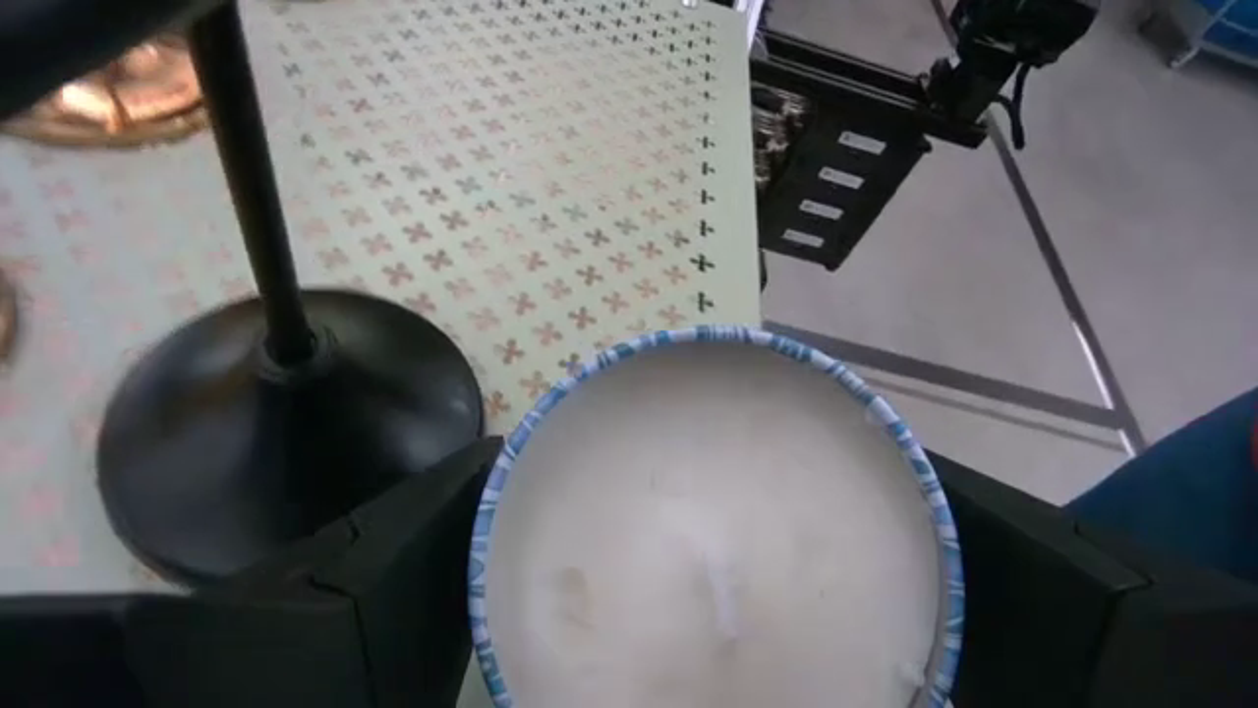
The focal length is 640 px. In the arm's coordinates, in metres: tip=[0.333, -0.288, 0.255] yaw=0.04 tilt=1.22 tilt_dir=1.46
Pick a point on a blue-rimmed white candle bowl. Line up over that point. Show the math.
Blue-rimmed white candle bowl: at (712, 530)
Going straight down, the gripper lands at: (692, 470)
Error right in the picture ≈ -0.002 m
Error up in the picture ≈ -0.017 m
Picture right, in the arm's axes = (cos(yaw), sin(yaw)) = (cos(0.04), sin(0.04)) = (0.999, 0.040)
Picture up, in the arm's axes = (-sin(yaw), cos(yaw)) = (-0.040, 0.999)
Move = error right × picture right + error up × picture up = -0.002 × (0.999, 0.040) + (-0.017) × (-0.040, 0.999) = (-0.001, -0.017) m
Goal = tip + move = (0.333, -0.288) + (-0.001, -0.017) = (0.332, -0.305) m
Distance to move = √((-0.001)² + (-0.017)²) = 0.017 m
Lined up already (within 0.02 m)? 0.017 < 0.02, so yes
